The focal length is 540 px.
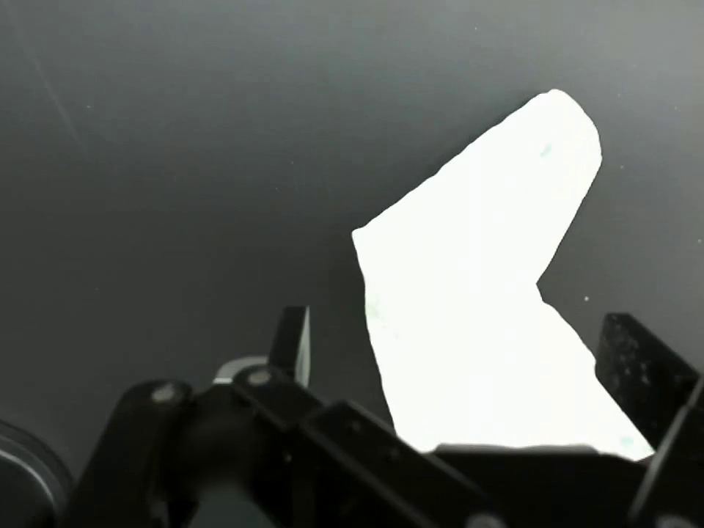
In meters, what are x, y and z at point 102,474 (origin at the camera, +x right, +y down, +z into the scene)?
(-0.039, 0.033, 0.085)

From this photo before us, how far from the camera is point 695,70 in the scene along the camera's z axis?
311 mm

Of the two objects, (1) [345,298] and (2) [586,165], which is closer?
(2) [586,165]

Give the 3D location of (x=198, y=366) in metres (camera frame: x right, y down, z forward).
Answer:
(-0.116, 0.078, 0.408)

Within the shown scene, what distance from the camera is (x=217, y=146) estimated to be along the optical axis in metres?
0.361

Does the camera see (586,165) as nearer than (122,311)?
Yes

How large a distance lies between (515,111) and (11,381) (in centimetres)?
43.2

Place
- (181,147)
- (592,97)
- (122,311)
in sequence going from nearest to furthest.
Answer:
(592,97) → (181,147) → (122,311)

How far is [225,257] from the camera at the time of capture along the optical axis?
38.2 cm

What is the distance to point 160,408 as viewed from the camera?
10.1 centimetres

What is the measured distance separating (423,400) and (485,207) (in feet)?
0.470

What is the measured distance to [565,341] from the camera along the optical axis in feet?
1.178

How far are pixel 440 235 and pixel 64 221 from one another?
0.884ft

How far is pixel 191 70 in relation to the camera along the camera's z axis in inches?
13.81

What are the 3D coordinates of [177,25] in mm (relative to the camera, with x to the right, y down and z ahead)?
(-112, -152, 345)

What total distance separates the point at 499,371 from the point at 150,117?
29.2cm

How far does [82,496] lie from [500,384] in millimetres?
328

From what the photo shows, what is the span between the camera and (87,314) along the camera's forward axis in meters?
0.409

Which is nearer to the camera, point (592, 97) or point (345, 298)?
point (592, 97)

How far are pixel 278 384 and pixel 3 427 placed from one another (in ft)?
1.454

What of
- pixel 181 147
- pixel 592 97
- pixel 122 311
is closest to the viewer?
pixel 592 97

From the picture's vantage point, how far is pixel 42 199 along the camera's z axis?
38.9cm

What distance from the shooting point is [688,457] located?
0.279ft
